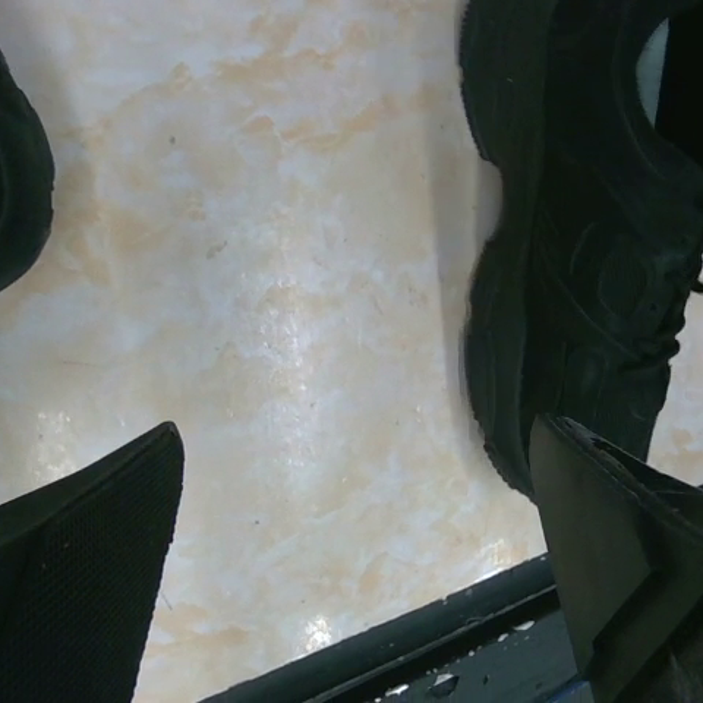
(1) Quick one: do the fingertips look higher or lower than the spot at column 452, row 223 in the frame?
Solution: Lower.
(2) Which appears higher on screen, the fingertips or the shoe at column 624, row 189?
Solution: The shoe at column 624, row 189.
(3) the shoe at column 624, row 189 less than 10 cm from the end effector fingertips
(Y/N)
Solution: N.
